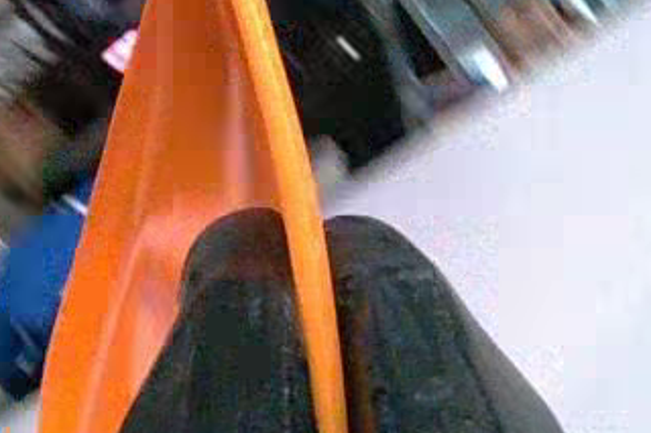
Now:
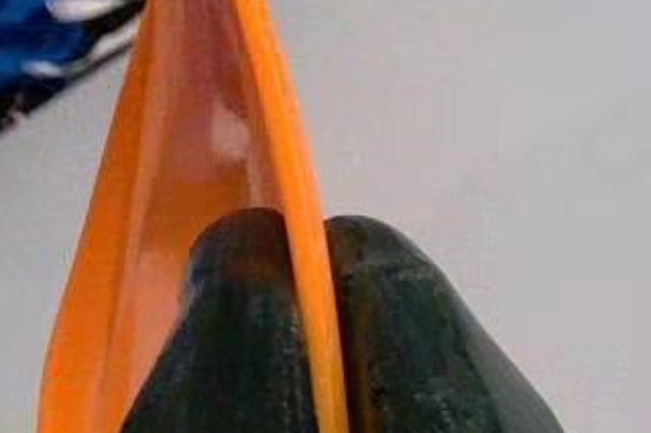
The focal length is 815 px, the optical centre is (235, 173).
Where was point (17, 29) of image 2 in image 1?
hidden
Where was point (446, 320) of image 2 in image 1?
on the gripper
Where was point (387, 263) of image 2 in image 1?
on the gripper
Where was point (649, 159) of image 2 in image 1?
out of view
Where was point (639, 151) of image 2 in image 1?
out of view
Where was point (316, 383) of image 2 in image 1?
on the gripper
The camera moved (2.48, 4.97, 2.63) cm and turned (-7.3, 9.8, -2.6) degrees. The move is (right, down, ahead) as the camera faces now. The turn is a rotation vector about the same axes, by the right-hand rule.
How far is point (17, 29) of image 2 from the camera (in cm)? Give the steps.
In image 1: hidden, so can't triangulate
Estimated depth ~ 89.4 cm
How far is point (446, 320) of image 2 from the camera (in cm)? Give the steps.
In image 1: it moves with the camera, so can't triangulate
Estimated depth ~ 6.8 cm
